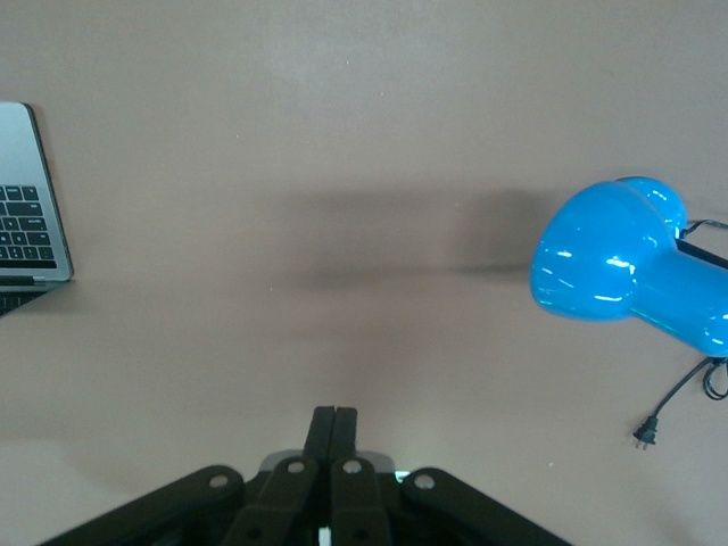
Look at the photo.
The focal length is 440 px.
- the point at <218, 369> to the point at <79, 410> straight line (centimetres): 22.8
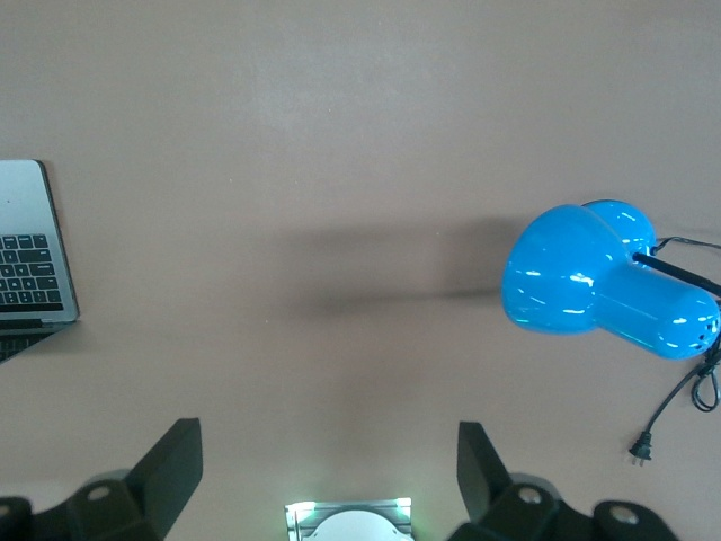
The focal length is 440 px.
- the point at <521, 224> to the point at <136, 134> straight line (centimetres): 48.7
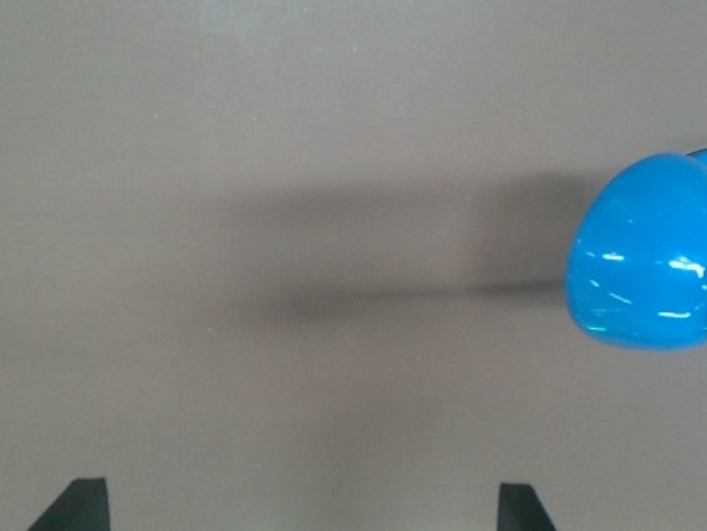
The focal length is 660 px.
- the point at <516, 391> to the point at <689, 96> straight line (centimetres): 29.5
